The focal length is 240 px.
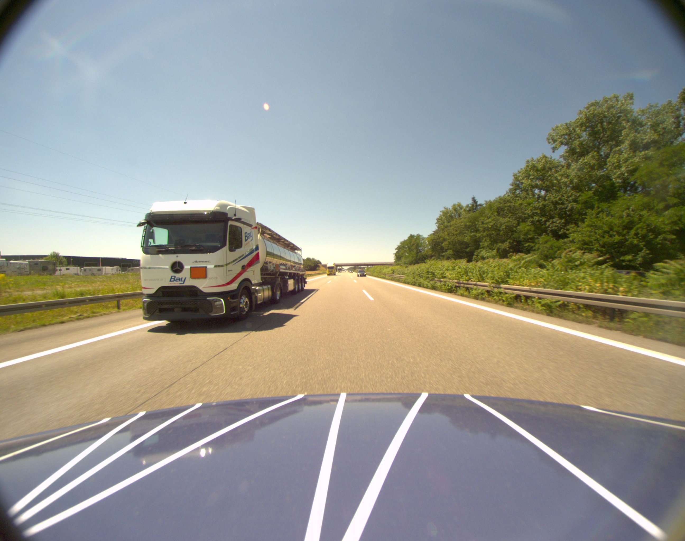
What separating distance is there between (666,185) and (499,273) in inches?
1388

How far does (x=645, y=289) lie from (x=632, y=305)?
58.7 inches

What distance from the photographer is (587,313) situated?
7027 millimetres

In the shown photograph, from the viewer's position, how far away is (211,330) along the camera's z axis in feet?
22.8

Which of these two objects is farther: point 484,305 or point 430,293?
point 430,293

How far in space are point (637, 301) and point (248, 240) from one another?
1068 cm

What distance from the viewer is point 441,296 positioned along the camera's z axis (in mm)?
13305

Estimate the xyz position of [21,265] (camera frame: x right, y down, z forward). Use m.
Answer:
(-51.55, -1.28, 38.45)

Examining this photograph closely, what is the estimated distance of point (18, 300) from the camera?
33.7 ft

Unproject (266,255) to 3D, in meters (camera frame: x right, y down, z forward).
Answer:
(-3.37, -0.77, 10.51)

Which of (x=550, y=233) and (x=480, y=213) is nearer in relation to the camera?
(x=550, y=233)

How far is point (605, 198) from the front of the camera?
35.2 meters

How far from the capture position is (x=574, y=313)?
777cm

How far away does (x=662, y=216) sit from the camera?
90.6 feet

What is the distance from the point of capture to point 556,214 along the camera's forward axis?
41.9 meters

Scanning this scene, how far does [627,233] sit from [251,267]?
1570 inches

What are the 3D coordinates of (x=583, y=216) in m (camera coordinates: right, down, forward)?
(35.67, -8.41, 35.82)

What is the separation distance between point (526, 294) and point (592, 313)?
1.76 metres

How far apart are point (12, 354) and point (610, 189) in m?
56.4

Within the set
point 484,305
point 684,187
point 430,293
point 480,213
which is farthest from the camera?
point 480,213

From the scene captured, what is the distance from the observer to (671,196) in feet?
89.5

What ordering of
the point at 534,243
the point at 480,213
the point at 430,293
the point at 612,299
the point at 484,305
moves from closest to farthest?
1. the point at 612,299
2. the point at 484,305
3. the point at 430,293
4. the point at 534,243
5. the point at 480,213
